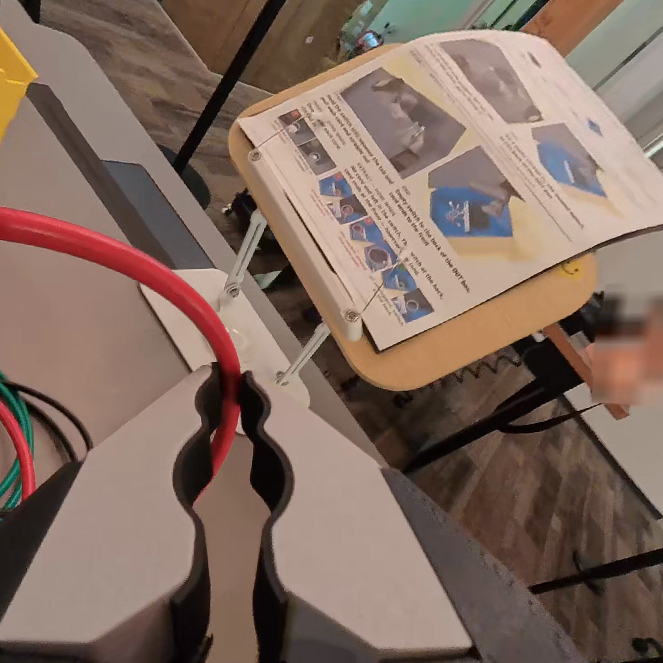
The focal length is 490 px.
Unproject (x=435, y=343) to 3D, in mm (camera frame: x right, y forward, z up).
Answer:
(83, 459, -17)

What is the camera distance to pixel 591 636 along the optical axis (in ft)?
7.988

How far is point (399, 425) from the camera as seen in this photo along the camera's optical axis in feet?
7.709

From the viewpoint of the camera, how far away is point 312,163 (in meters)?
0.524

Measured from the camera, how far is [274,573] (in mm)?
68

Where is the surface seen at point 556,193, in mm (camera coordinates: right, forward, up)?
(194, 530, 115)

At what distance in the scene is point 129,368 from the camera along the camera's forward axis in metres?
0.451

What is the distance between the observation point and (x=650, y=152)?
13.043 ft

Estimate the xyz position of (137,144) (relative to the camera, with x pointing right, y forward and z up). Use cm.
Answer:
(-29.1, 72.7, 26.5)

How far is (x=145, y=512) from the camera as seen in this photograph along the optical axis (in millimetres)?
74

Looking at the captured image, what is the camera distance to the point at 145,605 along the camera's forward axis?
0.058m

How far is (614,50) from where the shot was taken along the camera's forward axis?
3.706 meters
